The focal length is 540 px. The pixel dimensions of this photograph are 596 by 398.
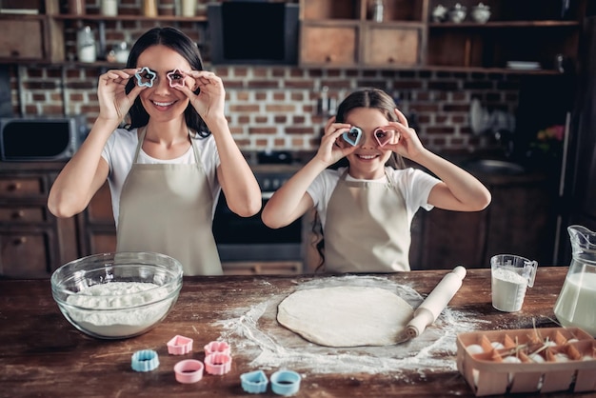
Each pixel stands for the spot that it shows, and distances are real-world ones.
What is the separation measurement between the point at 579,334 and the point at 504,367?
238mm

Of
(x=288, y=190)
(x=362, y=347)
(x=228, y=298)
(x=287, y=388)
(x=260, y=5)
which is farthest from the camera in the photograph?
(x=260, y=5)

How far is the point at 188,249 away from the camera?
5.81 feet

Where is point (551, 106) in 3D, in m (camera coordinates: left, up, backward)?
(-1.71, 0.63, -3.66)

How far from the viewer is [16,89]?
3.71 meters

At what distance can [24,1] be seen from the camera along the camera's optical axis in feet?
11.6

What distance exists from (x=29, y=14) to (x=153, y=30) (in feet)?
7.00

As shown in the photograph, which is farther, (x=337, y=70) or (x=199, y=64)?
(x=337, y=70)

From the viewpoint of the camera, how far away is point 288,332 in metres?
1.20

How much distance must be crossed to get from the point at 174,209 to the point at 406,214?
0.77 metres

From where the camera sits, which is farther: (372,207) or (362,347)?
(372,207)

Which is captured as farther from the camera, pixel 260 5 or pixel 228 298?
pixel 260 5

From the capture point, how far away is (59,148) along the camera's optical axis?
331 centimetres

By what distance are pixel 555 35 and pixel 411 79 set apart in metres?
0.95

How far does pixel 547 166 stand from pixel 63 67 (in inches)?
128

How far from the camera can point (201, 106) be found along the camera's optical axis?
1.67m

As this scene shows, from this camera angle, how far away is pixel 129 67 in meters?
1.74

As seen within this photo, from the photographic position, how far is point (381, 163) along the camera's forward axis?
1827mm

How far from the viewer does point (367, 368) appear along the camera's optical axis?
1.06 metres

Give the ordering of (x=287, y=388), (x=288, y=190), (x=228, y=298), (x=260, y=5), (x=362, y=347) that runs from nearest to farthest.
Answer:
(x=287, y=388)
(x=362, y=347)
(x=228, y=298)
(x=288, y=190)
(x=260, y=5)

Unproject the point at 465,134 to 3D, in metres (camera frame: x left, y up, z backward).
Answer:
(-1.21, 0.46, -3.92)

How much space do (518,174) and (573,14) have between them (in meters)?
1.06

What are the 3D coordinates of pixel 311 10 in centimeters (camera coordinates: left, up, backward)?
(-9, 126, -363)
